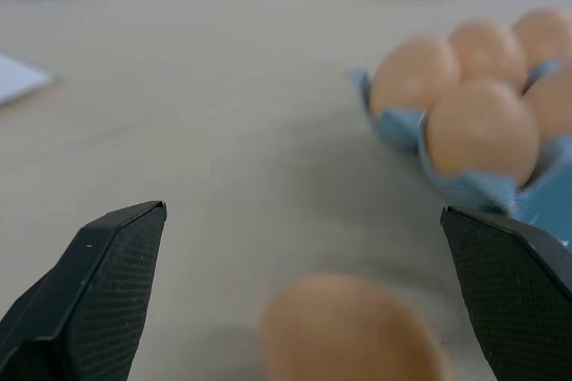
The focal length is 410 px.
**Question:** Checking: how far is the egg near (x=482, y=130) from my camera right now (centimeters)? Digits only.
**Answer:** 15.0

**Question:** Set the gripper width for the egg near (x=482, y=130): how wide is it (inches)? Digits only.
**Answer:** 1.6

